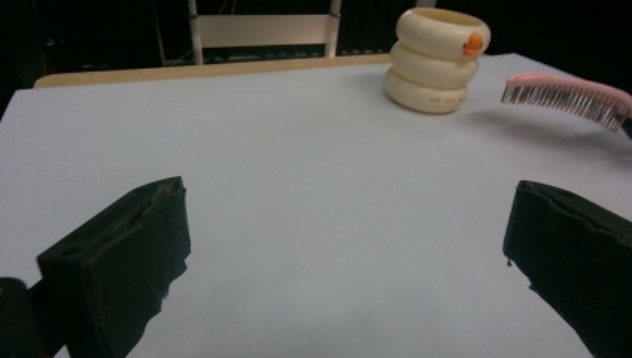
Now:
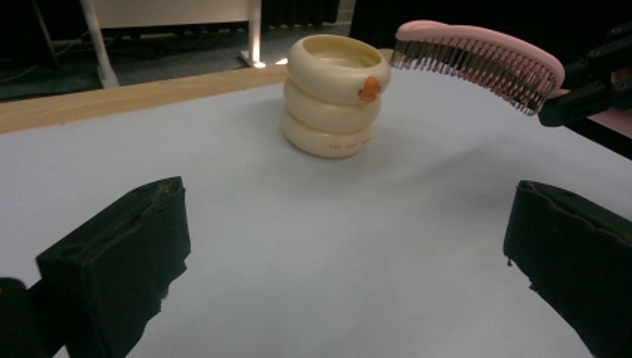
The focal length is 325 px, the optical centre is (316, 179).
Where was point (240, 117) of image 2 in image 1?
[346, 82]
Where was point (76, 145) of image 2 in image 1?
[225, 90]
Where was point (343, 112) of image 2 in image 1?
[446, 67]
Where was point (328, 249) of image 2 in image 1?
[434, 170]
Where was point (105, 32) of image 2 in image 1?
[204, 50]
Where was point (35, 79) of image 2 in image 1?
hidden
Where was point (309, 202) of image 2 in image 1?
[413, 139]
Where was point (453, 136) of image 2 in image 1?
[545, 109]
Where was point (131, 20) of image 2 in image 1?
[227, 40]
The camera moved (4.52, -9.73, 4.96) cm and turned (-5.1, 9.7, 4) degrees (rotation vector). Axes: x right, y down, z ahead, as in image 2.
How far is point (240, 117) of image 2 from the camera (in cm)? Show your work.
Match in image 1: (346, 82)
Lens distortion: small
With the camera's turn undone = (346, 82) rotated by (5.1, -9.7, -4) degrees = (283, 49)
Parallax in y = 49 - 117 = -68 px
Pixels from centre = 49 - 179 = -130 px
Depth = (focal length · move down - pixels from centre · move ahead) / parallax = (325 · (-9.73) - (-130) · 4.96) / (-68) = (-3162.25 - (-644.8)) / (-68) = -2517.45 / (-68) = 37.0 cm
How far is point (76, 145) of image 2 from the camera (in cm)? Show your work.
Match in image 1: (225, 90)
Lens distortion: small
With the camera's turn undone = (225, 90) rotated by (5.1, -9.7, -4) degrees = (150, 60)
Parallax in y = 60 - 145 = -85 px
Pixels from centre = 60 - 179 = -119 px
Depth = (focal length · move down - pixels from centre · move ahead) / parallax = (325 · (-9.73) - (-119) · 4.96) / (-85) = (-3162.25 - (-590.24)) / (-85) = -2572.01 / (-85) = 30.3 cm
